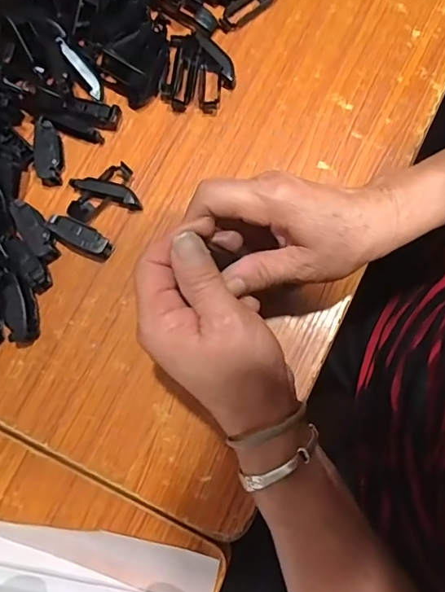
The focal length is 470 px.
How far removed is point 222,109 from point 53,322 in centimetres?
21.2

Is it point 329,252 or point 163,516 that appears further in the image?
point 163,516

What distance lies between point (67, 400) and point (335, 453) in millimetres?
281

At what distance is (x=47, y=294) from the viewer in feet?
1.237

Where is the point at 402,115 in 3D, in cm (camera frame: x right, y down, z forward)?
(14.6, -14.7, 36.1)

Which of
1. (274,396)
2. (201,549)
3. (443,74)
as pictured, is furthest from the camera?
(443,74)

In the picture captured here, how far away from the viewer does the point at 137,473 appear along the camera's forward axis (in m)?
0.345

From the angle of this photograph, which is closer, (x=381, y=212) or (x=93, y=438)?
(x=381, y=212)

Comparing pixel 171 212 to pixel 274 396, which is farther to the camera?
pixel 171 212

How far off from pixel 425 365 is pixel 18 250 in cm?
31.2

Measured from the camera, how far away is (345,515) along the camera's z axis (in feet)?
0.875

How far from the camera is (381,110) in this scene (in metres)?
0.364

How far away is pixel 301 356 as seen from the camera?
34.2 cm

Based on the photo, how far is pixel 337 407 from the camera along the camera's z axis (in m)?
0.502

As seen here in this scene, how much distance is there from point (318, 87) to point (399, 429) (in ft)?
0.933

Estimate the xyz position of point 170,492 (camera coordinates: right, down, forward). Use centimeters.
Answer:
(-3.3, 13.4, 33.9)

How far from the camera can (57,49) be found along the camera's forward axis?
38.1cm

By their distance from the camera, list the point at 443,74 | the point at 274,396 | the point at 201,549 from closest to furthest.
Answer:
the point at 274,396
the point at 201,549
the point at 443,74

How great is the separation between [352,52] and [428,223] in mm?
181

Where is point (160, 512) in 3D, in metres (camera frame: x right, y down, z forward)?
(-0.039, 0.147, 0.338)

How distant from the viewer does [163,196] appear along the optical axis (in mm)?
378

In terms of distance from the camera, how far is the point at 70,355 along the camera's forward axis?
0.365 meters

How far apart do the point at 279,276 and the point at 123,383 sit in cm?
14.8
